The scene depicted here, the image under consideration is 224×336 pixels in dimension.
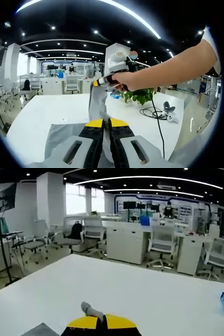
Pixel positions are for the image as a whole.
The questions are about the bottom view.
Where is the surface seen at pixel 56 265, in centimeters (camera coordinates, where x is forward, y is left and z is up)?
(84.3, 39.4, -9.7)

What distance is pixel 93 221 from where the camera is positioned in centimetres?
274.6

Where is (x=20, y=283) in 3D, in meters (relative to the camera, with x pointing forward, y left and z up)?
(0.584, 0.525, -0.182)

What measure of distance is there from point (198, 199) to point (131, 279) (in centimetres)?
684.7

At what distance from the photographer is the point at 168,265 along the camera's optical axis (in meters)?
2.550

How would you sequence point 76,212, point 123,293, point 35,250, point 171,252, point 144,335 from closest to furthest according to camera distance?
point 144,335, point 123,293, point 171,252, point 35,250, point 76,212

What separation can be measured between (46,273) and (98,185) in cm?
619.2

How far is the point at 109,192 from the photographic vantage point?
6.116 metres

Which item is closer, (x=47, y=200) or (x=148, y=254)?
(x=148, y=254)

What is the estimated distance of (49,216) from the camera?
3679 millimetres

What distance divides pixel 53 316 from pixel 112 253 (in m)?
2.420

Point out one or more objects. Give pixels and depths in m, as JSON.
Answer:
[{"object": "table", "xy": [158, 298], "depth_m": 0.545}]

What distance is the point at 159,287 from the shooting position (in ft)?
2.085

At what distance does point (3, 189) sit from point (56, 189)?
2.162 meters

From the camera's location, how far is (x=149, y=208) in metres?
5.446

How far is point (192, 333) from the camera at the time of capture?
12.87 inches

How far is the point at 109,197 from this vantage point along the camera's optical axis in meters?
6.326

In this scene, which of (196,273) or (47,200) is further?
(47,200)
